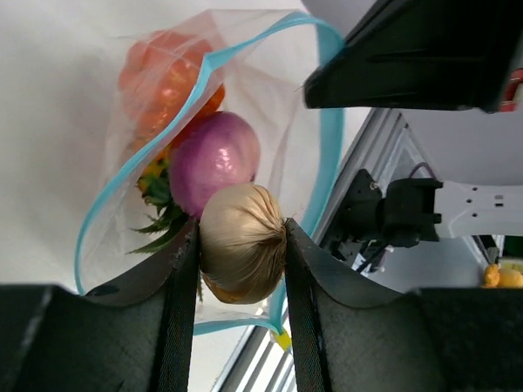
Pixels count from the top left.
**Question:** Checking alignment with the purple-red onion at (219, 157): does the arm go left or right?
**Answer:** left

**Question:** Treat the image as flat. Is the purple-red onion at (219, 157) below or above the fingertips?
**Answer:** above

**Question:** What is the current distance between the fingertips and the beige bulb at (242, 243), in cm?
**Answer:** 1.8

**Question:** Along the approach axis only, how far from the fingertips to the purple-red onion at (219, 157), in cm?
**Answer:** 7.3

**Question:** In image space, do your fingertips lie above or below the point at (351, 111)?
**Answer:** below

